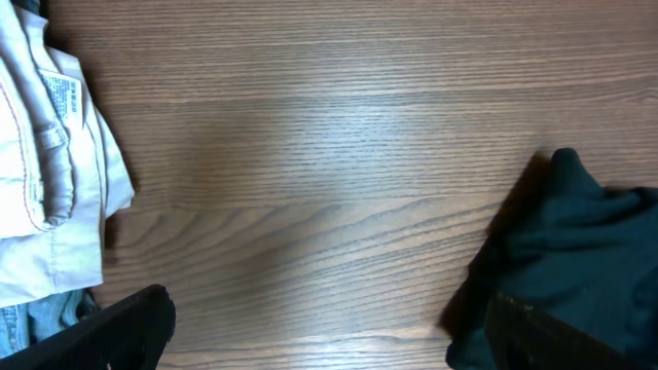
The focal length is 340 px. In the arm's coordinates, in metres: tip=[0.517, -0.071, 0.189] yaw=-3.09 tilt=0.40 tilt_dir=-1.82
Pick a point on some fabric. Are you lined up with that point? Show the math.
Fabric: at (572, 262)
Spot straight below the gripper: (301, 208)
Offset right in the image ≈ 0.232 m
Offset up in the image ≈ -0.044 m
Image right, in the arm's axes = (cos(yaw), sin(yaw)) = (cos(-3.09), sin(-3.09)) = (-0.999, -0.052)
Image up, in the arm's axes = (-sin(yaw), cos(yaw)) = (0.052, -0.999)
Move = offset right × image right + offset up × image up = 0.232 × (-0.999, -0.052) + (-0.044) × (0.052, -0.999) = (-0.234, 0.032) m
New position = tip + move = (0.517, -0.071) + (-0.234, 0.032) = (0.283, -0.039) m
Distance to move = √((-0.234)² + 0.032²) = 0.236 m
Lined up (within 0.02 m)? 0.236 ≥ 0.02, so no
